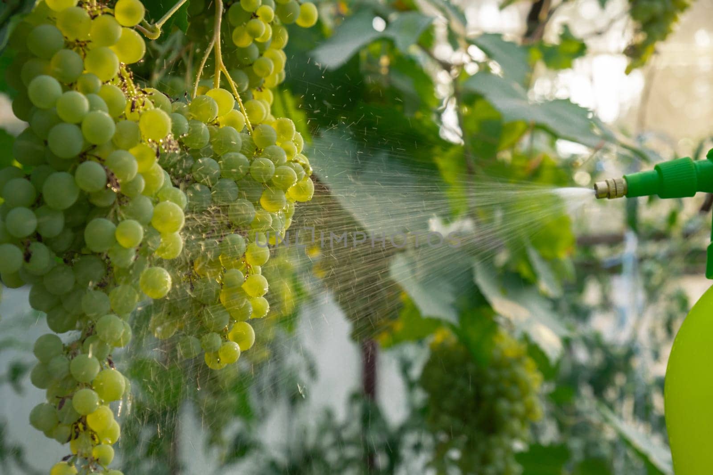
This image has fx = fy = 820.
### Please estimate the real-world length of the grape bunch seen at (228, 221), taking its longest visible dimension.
I make the grape bunch seen at (228, 221) about 5.5in.

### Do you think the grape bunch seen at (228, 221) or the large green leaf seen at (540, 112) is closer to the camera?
The grape bunch sits closer.

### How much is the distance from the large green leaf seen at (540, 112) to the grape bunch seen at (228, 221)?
approx 14.9in

